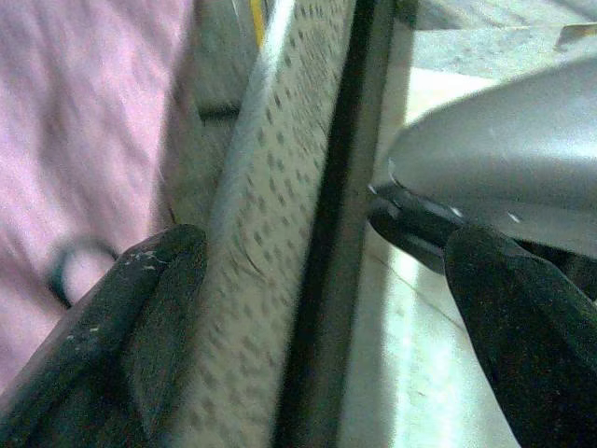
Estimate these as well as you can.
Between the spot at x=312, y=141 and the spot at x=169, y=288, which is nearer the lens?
The spot at x=169, y=288.
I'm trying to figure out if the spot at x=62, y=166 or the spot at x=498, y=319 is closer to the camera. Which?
The spot at x=498, y=319.
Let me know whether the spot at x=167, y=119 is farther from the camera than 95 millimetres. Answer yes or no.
Yes.
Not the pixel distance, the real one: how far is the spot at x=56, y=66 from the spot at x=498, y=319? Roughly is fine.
161 millimetres.
